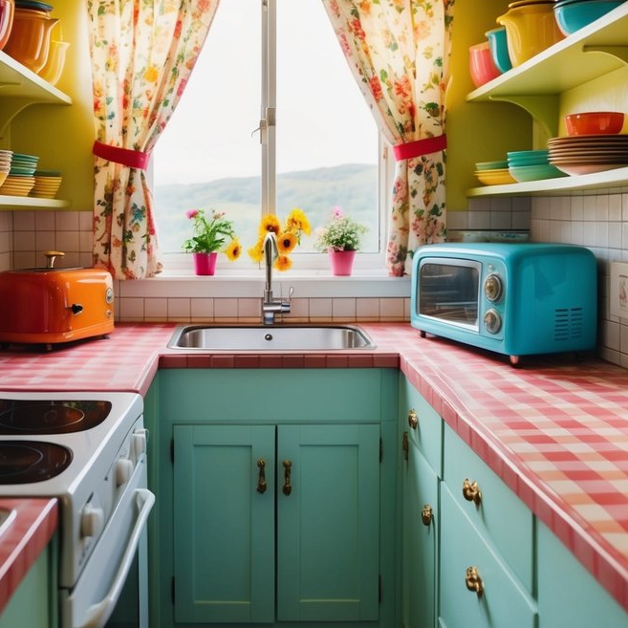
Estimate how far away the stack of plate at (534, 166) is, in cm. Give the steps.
Opposite edges: (511, 175), (559, 170)
Real size ≈ 13.9 cm
Apparent size = √((559 − 511)² + (175 − 170)²) = 48 px
Focal length ≈ 740 px
Depth = focal length × real size ÷ apparent size = 740 × 13.9 ÷ 48 = 214.3 cm
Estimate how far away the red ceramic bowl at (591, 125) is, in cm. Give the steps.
Opposite edges: (564, 125), (624, 122)
Real size ≈ 13.5 cm
Apparent size = √((624 − 564)² + (125 − 122)²) = 60 px
Depth = focal length × real size ÷ apparent size = 740 × 13.5 ÷ 60 = 166.5 cm
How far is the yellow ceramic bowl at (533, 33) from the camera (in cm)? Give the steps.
Opposite edges: (520, 1), (537, 55)
Real size ≈ 16.5 cm
Apparent size = √((537 − 520)² + (55 − 1)²) = 57 px
Depth = focal length × real size ÷ apparent size = 740 × 16.5 ÷ 57 = 214.2 cm
